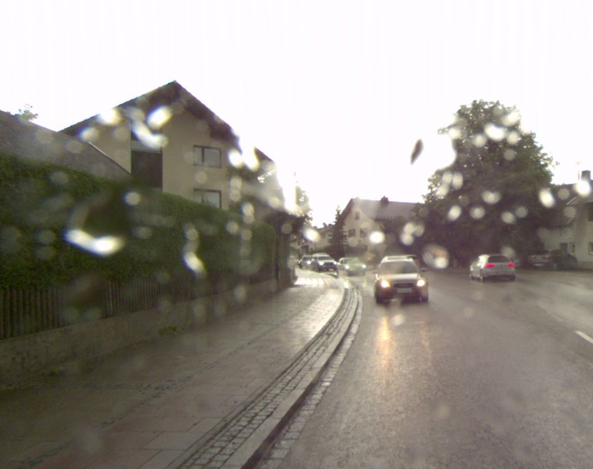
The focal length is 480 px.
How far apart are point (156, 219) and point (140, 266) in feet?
3.34

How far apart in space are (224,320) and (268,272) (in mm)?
6476

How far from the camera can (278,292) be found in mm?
19800

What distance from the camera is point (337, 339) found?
9162 mm

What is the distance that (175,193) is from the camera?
34614 millimetres

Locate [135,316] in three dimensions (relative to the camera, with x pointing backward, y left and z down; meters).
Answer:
(-8.83, 2.49, 1.38)

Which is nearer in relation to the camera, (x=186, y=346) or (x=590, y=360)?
(x=590, y=360)

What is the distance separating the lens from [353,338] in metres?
9.86

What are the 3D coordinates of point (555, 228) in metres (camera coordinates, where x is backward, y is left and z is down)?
(-36.86, -22.04, -0.64)

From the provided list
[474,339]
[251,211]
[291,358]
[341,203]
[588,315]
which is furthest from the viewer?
[341,203]

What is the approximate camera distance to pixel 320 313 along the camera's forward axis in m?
13.3

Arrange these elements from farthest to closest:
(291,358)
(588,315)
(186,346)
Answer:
(588,315) → (186,346) → (291,358)

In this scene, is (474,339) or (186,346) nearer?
(474,339)

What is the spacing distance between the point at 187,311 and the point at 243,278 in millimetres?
4545

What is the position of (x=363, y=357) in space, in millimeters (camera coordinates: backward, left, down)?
(-7850, -1150, 2035)

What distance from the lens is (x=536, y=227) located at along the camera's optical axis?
38857 mm

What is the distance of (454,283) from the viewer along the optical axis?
938 inches

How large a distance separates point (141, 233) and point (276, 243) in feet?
34.8

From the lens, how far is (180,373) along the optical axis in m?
7.01

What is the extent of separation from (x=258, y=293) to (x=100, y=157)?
590 cm

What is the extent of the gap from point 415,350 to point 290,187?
47.9 ft

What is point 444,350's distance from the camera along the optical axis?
25.6ft

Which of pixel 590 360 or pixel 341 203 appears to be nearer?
pixel 590 360
